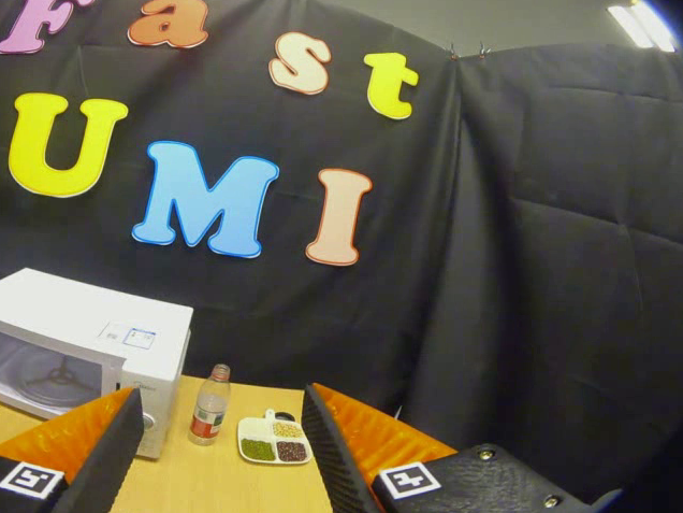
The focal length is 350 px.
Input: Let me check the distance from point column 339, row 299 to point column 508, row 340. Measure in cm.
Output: around 51.9 centimeters
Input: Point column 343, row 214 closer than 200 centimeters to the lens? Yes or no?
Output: yes
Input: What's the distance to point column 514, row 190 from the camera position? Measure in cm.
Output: around 92.1 centimeters
